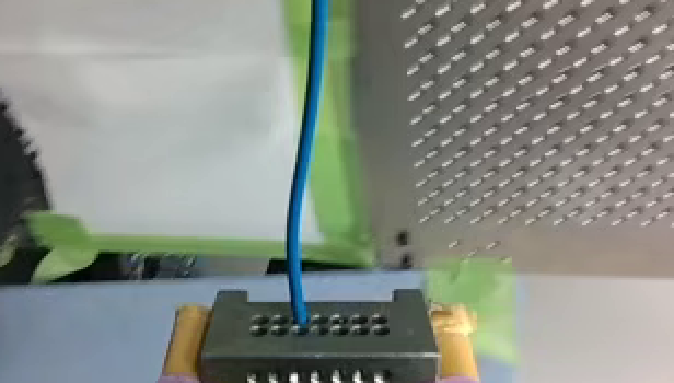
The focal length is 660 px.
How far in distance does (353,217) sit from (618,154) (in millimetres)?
200

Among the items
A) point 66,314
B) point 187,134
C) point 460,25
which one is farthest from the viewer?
point 66,314

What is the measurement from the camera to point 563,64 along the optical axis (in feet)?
1.337

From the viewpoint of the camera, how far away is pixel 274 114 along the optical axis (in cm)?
47.4

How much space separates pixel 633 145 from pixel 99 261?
0.491 metres

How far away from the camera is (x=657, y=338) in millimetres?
592

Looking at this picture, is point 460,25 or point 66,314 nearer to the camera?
point 460,25

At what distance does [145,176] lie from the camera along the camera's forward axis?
54.1cm

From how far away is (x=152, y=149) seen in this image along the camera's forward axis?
51.5cm

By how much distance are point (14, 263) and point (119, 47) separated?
31.2 centimetres

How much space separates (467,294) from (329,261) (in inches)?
4.85

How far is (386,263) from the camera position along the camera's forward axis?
56.8cm

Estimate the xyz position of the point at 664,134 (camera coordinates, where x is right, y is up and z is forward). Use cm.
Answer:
(20.5, 3.5, 42.6)

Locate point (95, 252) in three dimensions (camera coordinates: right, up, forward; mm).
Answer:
(-237, -60, 636)

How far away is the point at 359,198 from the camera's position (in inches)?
20.42

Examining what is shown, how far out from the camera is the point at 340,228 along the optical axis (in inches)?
21.64

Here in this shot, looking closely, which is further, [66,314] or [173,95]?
[66,314]
